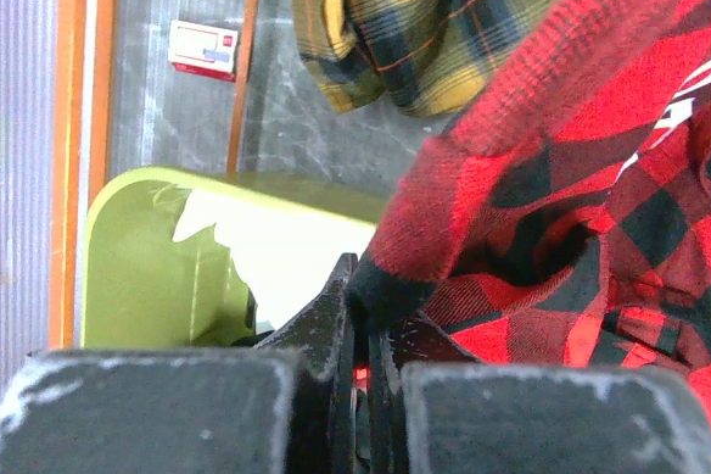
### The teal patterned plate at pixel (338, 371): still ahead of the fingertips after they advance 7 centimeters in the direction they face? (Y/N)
I can't find the teal patterned plate in this picture.

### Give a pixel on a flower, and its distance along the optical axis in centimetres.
I don't see a flower.

